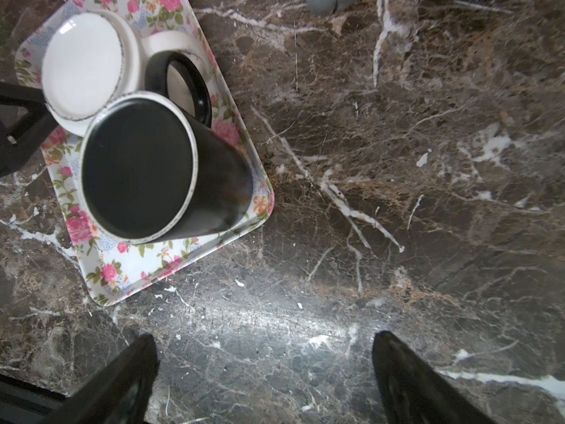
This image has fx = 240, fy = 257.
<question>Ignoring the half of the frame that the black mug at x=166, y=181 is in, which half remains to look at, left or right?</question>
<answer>right</answer>
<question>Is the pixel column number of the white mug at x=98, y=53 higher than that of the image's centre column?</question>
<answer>no</answer>
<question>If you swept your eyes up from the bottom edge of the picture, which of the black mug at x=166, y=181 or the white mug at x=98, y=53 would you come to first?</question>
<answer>the black mug</answer>
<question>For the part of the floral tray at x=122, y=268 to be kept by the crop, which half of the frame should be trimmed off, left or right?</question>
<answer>right</answer>
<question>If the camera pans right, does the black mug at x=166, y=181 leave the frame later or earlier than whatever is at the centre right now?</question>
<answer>earlier</answer>
